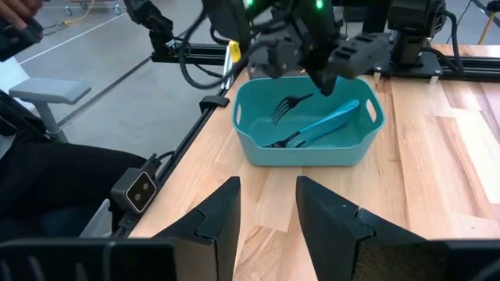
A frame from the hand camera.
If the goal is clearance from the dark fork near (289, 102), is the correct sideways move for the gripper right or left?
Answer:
left
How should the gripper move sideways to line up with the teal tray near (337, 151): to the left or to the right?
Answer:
right
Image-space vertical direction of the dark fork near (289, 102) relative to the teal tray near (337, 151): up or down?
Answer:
up
